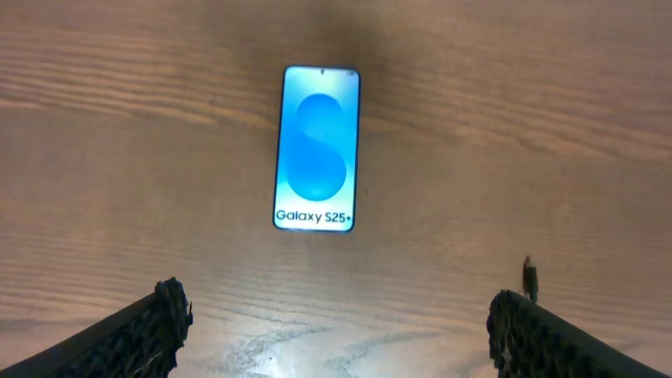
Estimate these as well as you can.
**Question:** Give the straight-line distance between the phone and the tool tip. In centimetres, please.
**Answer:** ~24.2 centimetres

